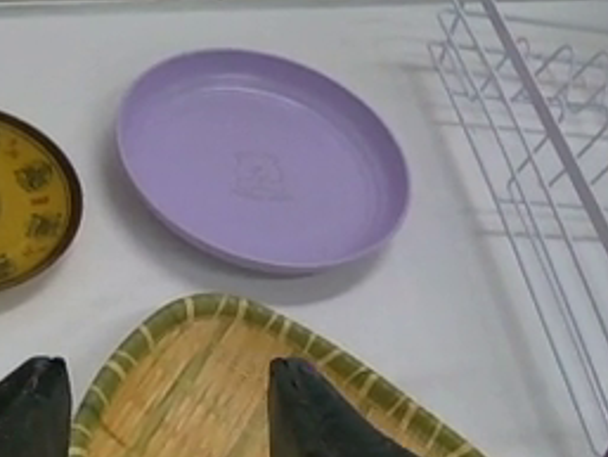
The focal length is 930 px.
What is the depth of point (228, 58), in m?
0.66
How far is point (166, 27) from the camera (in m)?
0.70
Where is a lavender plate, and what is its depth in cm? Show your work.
Pixel: (266, 164)
Edge pixels: (121, 105), (400, 216)
Span in pixels = √((400 - 121)² + (216 - 105)²) = 300 px
Real span ≈ 19.5 cm
Distance from the camera = focal length · real span / span in pixels = 930 · 19.5 / 300 = 60.5 cm
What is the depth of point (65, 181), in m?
0.56
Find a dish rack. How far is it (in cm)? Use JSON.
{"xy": [602, 138], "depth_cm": 74.2}
